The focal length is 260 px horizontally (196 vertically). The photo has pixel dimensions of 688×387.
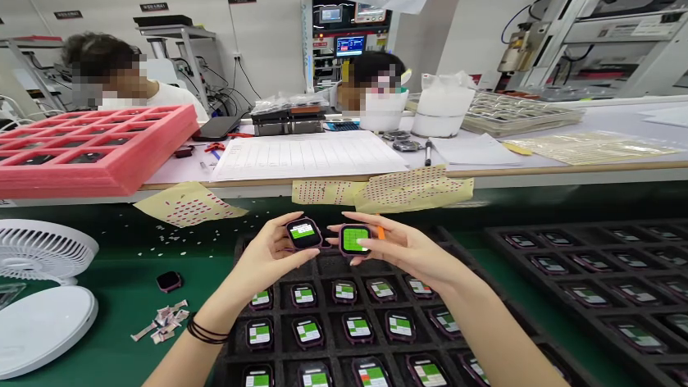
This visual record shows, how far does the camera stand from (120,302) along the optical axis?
38.7cm

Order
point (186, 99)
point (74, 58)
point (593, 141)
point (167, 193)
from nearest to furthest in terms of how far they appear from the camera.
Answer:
point (167, 193) → point (593, 141) → point (74, 58) → point (186, 99)

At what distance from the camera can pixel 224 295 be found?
0.800 ft

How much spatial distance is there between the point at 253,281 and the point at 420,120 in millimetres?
509

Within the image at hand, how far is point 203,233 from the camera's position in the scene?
58.9 cm

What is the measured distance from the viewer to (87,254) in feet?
1.17

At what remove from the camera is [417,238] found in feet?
1.01

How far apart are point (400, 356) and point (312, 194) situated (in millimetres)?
303

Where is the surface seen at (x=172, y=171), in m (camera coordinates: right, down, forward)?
(-0.288, -0.049, 0.391)

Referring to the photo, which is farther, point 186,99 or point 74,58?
point 186,99

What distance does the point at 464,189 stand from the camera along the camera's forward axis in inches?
18.42

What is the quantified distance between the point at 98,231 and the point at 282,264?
0.62 metres

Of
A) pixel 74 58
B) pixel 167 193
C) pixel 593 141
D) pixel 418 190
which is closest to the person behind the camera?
pixel 167 193

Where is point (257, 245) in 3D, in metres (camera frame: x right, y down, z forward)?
(-0.095, 0.076, 0.278)

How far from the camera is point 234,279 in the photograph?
251 mm

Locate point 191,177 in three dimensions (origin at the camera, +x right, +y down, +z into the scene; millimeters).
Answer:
(-240, -33, 374)

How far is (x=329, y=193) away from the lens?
430 mm

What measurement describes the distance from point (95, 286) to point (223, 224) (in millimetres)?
300

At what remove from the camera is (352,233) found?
12.74 inches

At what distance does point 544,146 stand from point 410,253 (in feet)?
1.36

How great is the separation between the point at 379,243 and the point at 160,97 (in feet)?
3.98

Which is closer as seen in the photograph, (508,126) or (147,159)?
(147,159)

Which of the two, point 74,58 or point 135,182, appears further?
point 74,58
